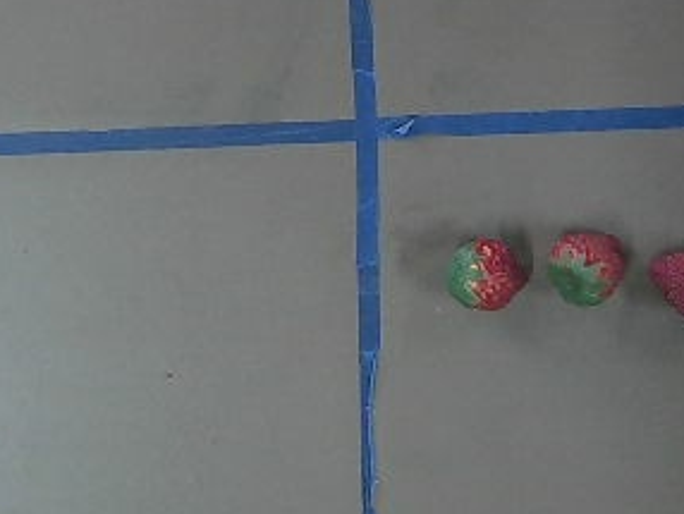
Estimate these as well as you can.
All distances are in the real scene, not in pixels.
Q: Judging from the image, how far is the spot at (123, 438) from the spot at (417, 156)?
A: about 0.186 m
Q: How far is the spot at (123, 438) from where the picture was taken?
A: about 0.507 m
Q: Tell me how far into the scene the spot at (307, 290) sits, measured from the camera.
A: about 0.507 m
Q: Give me the range from the camera to the spot at (606, 82).
A: about 0.509 m
Q: Give me the depth of the spot at (417, 156).
A: about 0.504 m
Q: Next, the distance between the spot at (304, 103) and the spot at (307, 290).
A: about 0.085 m
